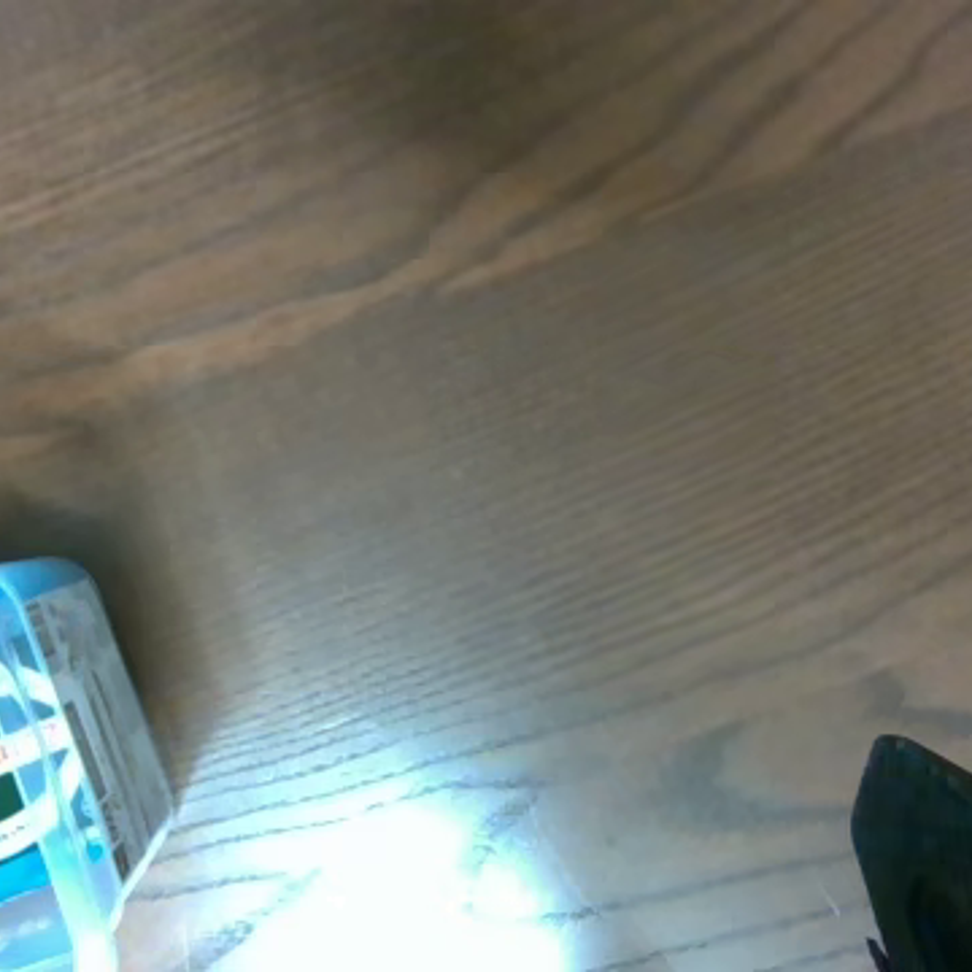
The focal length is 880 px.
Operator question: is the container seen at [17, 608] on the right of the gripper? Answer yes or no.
no
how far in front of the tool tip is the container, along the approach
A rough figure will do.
5 inches
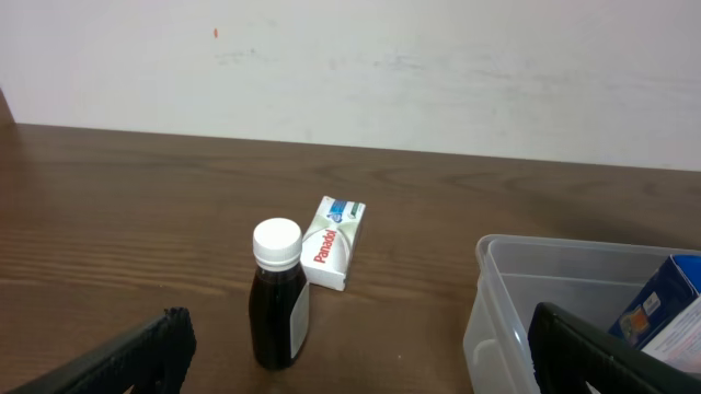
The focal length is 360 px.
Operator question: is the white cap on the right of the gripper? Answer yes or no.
no
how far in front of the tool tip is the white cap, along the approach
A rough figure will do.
5 inches
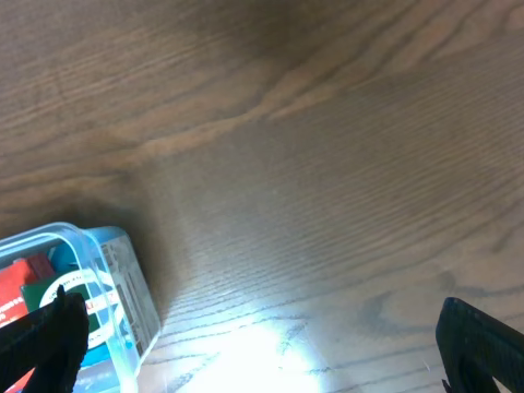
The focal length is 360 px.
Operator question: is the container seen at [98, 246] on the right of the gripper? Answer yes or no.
no
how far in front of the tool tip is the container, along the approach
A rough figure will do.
6 inches
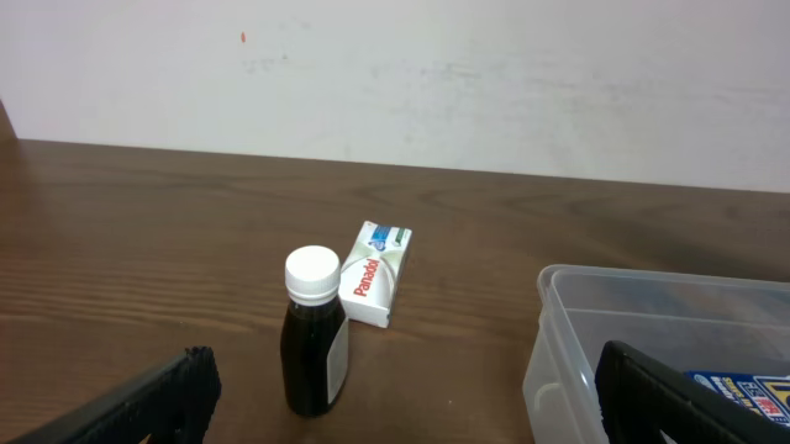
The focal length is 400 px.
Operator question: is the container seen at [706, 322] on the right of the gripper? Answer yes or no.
yes
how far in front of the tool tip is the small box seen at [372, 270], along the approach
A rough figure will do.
9 inches
